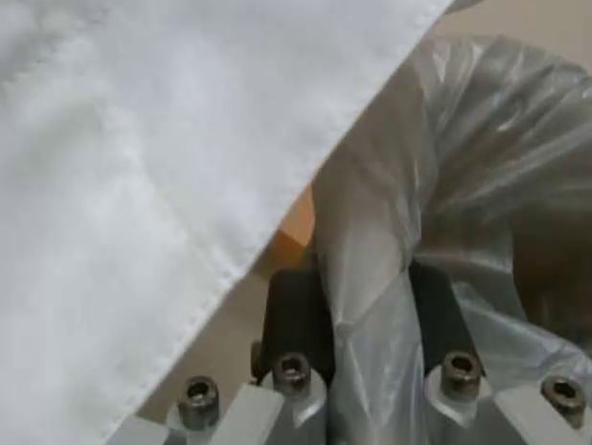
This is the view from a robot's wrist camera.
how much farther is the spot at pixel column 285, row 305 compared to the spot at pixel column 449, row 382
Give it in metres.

0.024

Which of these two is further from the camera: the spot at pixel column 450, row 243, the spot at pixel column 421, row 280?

spot at pixel column 450, row 243

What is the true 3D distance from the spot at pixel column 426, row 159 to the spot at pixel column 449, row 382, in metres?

0.041

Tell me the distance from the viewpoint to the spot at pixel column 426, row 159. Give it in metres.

0.109

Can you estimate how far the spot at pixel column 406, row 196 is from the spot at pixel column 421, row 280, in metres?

0.017

